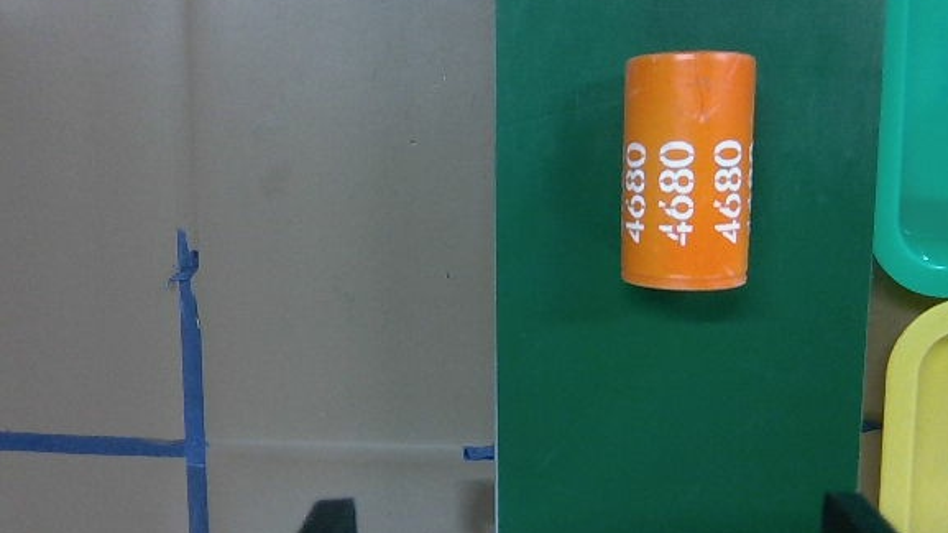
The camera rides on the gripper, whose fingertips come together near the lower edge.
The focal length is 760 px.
Estimate the distance between the camera and the orange cylinder at (687,99).
Options: 10.6in | 16.9in | 6.6in
Answer: 10.6in
Move the end effector until it points at the orange cylinder at (687,99) — how far in each direction, sideways and vertical?
Options: left: 1.7in; down: 3.7in | right: 1.7in; down: 3.7in | right: 1.7in; up: 3.7in | left: 1.7in; up: 3.7in
Answer: right: 1.7in; up: 3.7in
